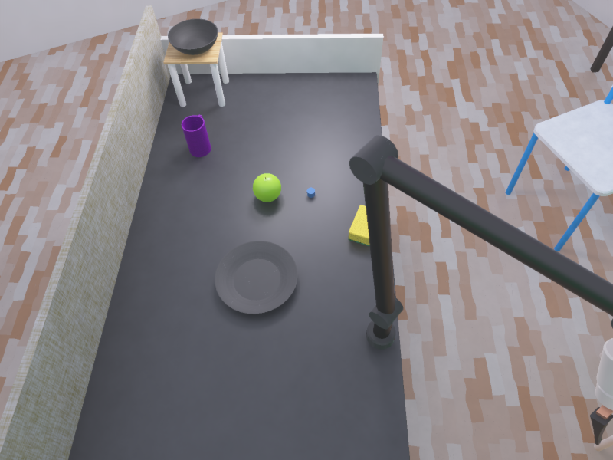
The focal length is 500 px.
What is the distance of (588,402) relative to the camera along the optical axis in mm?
2006

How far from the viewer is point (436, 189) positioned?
29.86 inches

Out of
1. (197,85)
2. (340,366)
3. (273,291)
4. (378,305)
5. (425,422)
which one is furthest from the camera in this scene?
(425,422)

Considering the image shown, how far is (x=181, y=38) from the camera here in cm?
162.9

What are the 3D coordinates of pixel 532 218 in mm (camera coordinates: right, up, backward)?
(1127, 55, -2511)

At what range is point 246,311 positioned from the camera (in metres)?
1.274

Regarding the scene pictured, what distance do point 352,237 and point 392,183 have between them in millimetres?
623

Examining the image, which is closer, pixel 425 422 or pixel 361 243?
pixel 361 243

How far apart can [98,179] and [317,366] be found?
0.711 m

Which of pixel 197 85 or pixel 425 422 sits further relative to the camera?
pixel 425 422

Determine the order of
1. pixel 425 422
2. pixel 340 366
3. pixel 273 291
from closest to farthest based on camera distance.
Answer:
pixel 340 366
pixel 273 291
pixel 425 422

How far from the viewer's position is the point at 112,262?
133.8 cm

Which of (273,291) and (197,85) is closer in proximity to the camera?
(273,291)

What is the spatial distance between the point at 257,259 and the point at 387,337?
0.411 meters

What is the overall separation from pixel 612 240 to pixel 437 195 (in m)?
2.106

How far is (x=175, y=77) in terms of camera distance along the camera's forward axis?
1642 millimetres

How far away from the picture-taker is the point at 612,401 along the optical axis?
792 millimetres

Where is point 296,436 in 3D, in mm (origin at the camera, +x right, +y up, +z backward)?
(-21, -461, -1123)

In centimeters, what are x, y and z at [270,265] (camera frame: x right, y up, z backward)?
(-9.7, -9.7, -136.9)

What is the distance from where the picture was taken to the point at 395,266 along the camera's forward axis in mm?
2380

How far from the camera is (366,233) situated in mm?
1378

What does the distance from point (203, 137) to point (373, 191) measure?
0.880m

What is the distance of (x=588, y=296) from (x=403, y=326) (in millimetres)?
1513
